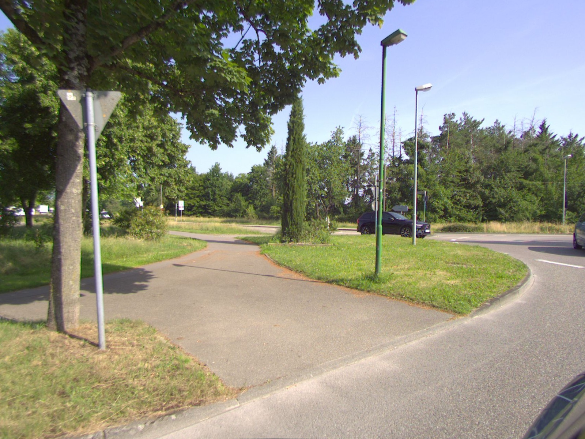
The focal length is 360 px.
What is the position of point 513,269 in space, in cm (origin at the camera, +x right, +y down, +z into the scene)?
(507, 110, 859)

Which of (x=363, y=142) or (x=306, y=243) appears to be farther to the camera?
(x=363, y=142)

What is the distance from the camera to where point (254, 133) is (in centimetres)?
679

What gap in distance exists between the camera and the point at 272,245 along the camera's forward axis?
51.2ft

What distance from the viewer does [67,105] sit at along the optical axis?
3468 mm

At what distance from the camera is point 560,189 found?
1850 inches

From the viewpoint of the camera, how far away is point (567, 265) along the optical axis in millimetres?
10562

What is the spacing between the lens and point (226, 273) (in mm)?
9135

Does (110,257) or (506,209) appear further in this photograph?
(506,209)

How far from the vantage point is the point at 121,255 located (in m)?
11.1

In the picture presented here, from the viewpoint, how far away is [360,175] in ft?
199

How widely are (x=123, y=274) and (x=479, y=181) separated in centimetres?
4821

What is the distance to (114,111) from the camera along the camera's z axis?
3.57m

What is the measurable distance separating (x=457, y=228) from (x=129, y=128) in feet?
90.0

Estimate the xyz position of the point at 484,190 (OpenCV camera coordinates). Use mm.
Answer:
(24652, -3621, 47852)

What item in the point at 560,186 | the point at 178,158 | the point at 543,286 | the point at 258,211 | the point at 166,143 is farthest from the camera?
the point at 258,211

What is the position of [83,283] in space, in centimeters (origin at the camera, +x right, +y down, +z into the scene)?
(-444, 131, 753)

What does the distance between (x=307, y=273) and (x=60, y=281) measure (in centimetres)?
559

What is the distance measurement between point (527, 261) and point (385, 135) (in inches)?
242

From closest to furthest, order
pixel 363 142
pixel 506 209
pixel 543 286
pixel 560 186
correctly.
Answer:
pixel 543 286
pixel 506 209
pixel 560 186
pixel 363 142

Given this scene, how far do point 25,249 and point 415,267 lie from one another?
416 inches

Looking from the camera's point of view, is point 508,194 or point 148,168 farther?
point 508,194

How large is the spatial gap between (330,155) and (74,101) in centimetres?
4538
